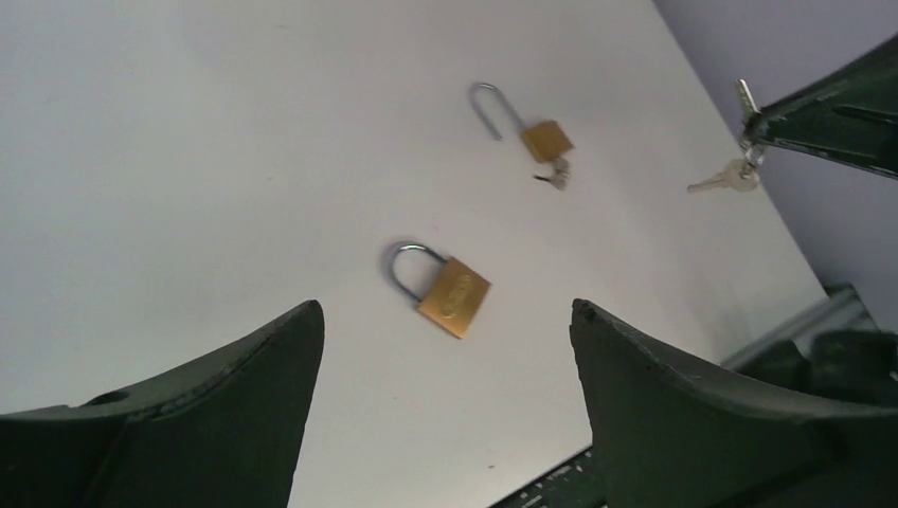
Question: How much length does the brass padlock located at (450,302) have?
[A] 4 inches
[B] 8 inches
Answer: A

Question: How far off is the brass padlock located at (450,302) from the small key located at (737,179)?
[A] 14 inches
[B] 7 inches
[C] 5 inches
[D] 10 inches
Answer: D

